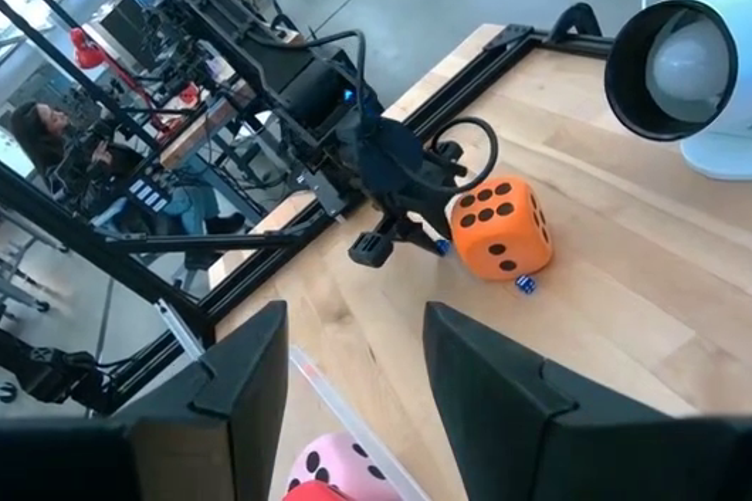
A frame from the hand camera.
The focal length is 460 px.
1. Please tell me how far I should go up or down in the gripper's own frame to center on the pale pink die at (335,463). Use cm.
24.4 cm down
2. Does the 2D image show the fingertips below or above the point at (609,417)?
above
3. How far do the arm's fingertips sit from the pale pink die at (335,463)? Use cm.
about 31.0 cm
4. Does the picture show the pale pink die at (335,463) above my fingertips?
no
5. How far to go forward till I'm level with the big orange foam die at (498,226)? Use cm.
about 32.9 cm
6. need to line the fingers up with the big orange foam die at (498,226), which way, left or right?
right
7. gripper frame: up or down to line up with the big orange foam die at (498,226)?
down
